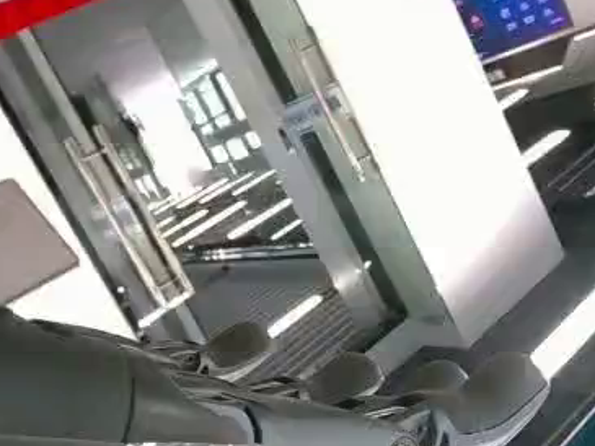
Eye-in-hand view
Operator: How far is pixel (405, 41) from where the picture was taken (metres)?
Robot: Approximately 3.66 m
Operator: Please tell me the depth of pixel (509, 33) as seen from the camera. (Unit: metres)
Robot: Approximately 7.84 m
Operator: How much distance lies between pixel (74, 178) and pixel (444, 205), point to point (metres)?
Robot: Approximately 1.84 m
Operator: What distance is pixel (444, 205) from the camera at (metres)?
Robot: Approximately 3.72 m
Operator: What's the distance from my viewpoint to pixel (387, 67) (metres)?
Robot: Approximately 3.58 m
